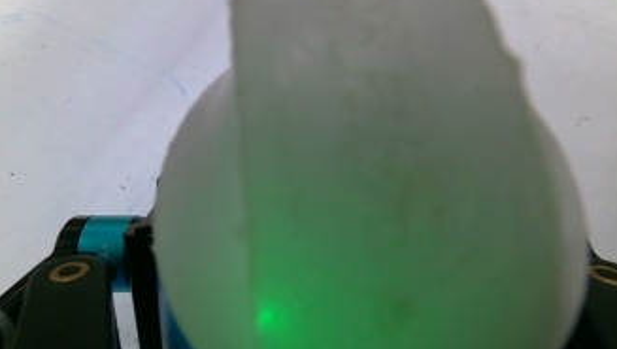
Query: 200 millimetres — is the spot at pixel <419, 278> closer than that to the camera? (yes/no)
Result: yes
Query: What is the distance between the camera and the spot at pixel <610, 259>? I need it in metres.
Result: Roughly 0.223 metres.
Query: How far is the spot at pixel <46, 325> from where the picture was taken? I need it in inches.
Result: Its depth is about 2.3 inches.
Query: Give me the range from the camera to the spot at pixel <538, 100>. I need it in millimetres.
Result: That's 257 millimetres.
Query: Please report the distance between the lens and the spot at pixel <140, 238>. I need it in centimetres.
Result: Its depth is about 8.7 centimetres.
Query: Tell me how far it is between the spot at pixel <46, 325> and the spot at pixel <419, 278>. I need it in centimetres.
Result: It comes to 6.2 centimetres.
